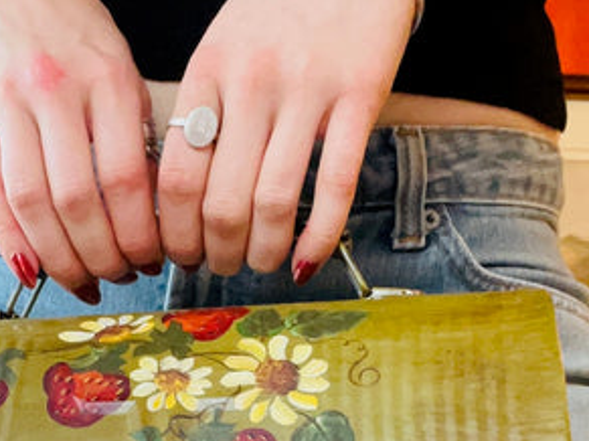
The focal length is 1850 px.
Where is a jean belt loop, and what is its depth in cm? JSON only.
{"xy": [409, 189], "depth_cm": 67.4}
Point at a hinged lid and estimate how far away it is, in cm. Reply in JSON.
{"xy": [185, 437], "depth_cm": 61.6}
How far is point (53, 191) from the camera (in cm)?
65.3
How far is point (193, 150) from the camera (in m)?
0.635
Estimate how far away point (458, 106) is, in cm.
69.3
